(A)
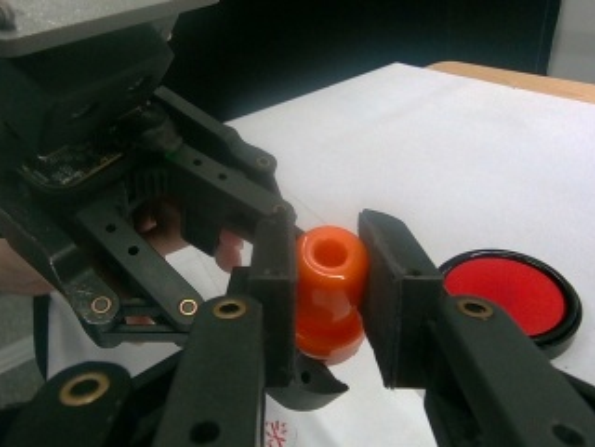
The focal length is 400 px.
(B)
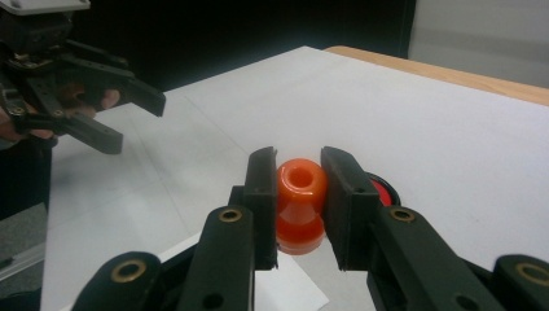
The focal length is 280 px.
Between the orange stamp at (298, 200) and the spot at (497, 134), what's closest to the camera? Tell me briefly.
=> The orange stamp at (298, 200) is closest.
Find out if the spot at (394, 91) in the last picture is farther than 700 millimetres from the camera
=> no
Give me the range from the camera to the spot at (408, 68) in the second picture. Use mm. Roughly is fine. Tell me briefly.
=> It's about 490 millimetres away.
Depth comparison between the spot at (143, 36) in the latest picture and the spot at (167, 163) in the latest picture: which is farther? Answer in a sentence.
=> It would be the spot at (143, 36) in the latest picture.
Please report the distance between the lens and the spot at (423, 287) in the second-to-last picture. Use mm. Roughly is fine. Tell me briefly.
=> 74 millimetres from the camera.
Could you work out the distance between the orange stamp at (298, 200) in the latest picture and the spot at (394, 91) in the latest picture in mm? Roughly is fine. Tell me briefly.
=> They're about 354 millimetres apart.
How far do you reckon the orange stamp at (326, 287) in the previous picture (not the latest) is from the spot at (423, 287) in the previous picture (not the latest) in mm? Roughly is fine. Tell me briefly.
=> roughly 22 millimetres
